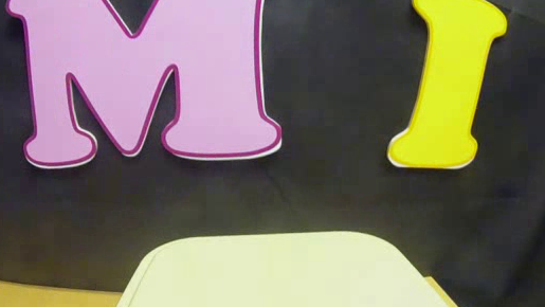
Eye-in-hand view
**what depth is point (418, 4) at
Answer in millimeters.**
376 millimeters

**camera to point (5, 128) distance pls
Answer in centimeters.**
37.2 centimeters

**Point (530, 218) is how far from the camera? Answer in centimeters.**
52.6 centimeters

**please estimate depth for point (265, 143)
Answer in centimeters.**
43.1 centimeters

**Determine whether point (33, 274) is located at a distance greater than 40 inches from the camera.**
no

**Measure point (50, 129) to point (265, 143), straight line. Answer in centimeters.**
28.9 centimeters

